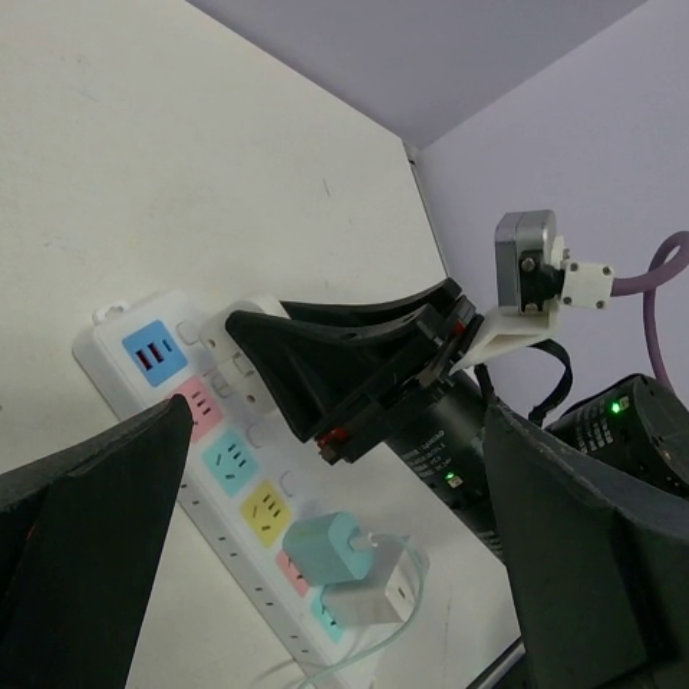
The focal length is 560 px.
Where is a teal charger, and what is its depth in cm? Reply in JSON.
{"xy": [319, 549], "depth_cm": 35.4}
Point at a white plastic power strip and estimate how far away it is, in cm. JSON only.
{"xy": [246, 488], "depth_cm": 36.1}
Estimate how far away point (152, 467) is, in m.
0.124
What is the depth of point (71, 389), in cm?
32.7
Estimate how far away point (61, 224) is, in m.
0.358
